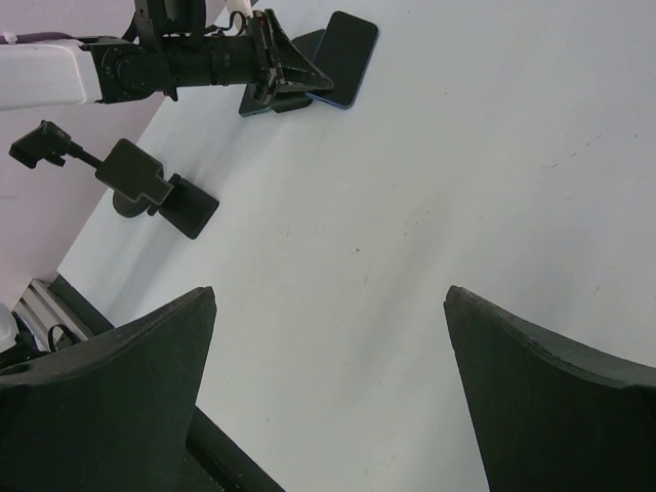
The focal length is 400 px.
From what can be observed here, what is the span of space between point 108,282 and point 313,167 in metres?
0.401

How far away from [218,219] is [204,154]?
0.150m

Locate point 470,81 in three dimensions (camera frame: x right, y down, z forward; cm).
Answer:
(16.2, -19.6, 46.7)

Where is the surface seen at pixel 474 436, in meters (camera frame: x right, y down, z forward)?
(0.116, 0.154, 0.327)

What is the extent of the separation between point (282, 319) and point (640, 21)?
19.05 inches

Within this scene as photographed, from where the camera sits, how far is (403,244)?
16.80 inches

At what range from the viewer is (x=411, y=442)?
0.348 meters

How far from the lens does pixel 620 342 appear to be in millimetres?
305

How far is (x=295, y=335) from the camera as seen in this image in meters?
0.446

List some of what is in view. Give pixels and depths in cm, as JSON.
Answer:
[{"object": "phone stand", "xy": [154, 190], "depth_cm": 56.3}]

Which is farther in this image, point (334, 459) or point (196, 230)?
point (196, 230)

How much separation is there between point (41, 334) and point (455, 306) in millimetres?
786

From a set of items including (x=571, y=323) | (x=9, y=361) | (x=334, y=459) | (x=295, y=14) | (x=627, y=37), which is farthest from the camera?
(x=295, y=14)

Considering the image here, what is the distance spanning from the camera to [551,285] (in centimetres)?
34.3

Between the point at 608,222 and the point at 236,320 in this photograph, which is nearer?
the point at 608,222

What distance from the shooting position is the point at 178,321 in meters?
0.114

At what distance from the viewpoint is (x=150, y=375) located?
97 mm

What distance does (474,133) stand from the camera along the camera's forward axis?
438 mm
